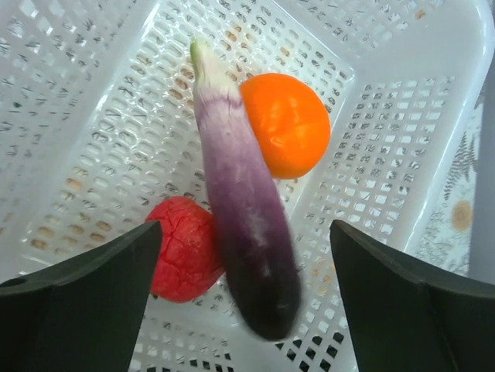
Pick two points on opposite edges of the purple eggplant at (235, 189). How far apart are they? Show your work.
Physical size ≈ 3.7 cm
Edges: (209, 197), (272, 180)
Size in the image = √((272 - 209)² + (197 - 180)²) = 65 px
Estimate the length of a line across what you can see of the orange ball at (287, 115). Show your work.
Physical size ≈ 7.6 cm
Edges: (271, 73), (309, 169)
Size in the image = √((309 - 271)² + (169 - 73)²) = 103 px
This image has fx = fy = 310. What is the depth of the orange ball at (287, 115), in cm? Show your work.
Distance from the camera = focal length · physical size / size in the image = 310 · 7.6 / 103 = 22.9 cm
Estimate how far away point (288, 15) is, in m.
0.271
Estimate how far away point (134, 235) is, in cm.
12.0
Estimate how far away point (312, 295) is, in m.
0.246
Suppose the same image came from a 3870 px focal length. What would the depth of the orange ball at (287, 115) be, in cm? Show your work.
Distance from the camera = focal length · physical size / size in the image = 3870 · 7.6 / 103 = 285.6 cm
